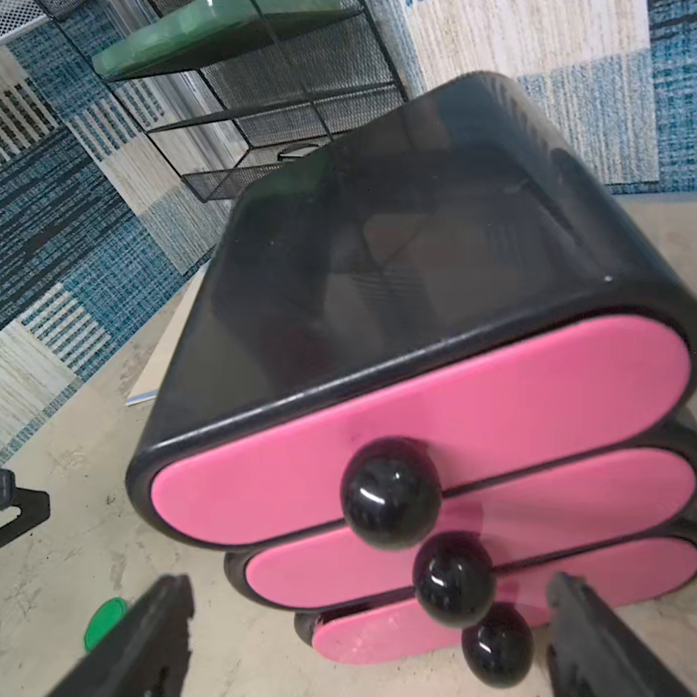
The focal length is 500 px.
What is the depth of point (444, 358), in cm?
13.5
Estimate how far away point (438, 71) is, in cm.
51.1
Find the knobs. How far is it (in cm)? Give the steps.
Pixel: (499, 646)
Opposite edges: (472, 671), (529, 626)
Apparent size = √((529 − 472)² + (671 − 626)²) = 73 px
Physical size ≈ 2.8 cm
Depth = focal length × physical size / apparent size = 500 × 2.8 / 73 = 19.2 cm
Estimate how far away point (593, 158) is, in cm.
47.5
